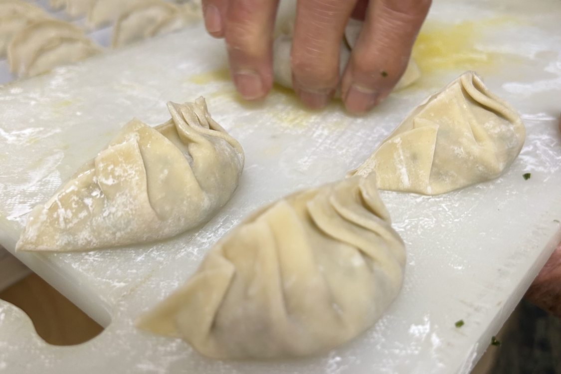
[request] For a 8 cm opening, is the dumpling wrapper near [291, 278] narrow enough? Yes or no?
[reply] Yes.
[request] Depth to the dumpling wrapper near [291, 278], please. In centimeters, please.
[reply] Roughly 19.7 cm.
